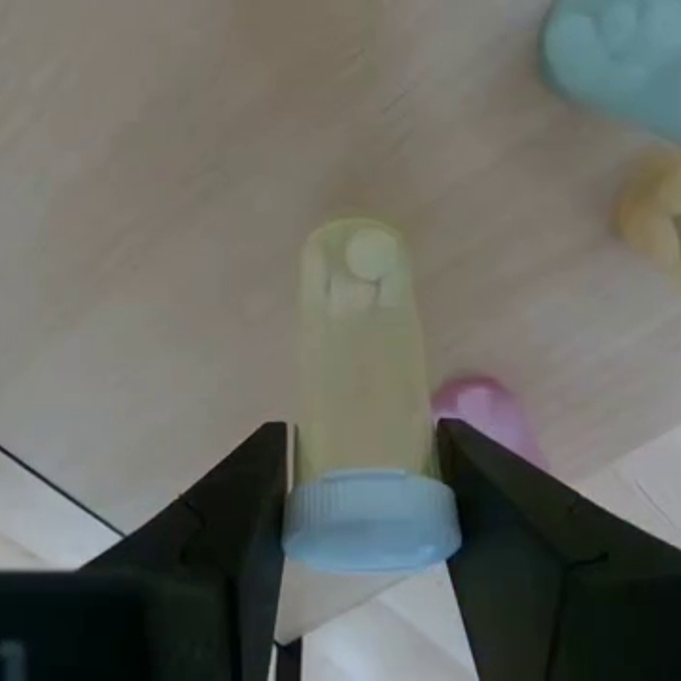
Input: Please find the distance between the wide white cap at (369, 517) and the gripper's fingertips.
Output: The straight-line distance between the gripper tips and the wide white cap at (369, 517) is 1.0 in.
